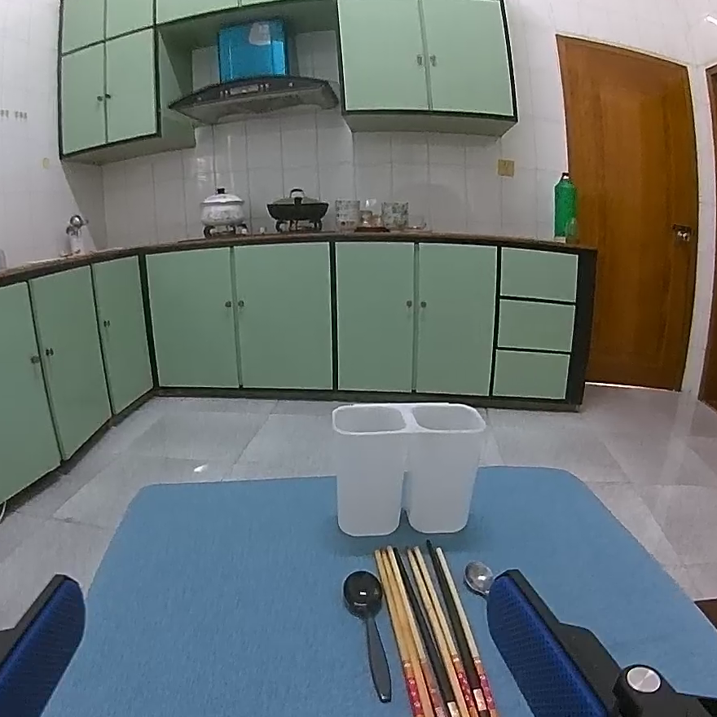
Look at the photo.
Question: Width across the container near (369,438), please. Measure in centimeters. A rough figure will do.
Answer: 7 cm

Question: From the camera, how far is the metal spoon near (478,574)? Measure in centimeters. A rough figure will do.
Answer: 43 cm

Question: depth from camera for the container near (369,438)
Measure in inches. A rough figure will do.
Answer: 18 in

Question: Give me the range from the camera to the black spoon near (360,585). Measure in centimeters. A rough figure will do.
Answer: 42 cm

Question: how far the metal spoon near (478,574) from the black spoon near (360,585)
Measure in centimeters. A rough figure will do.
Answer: 11 cm

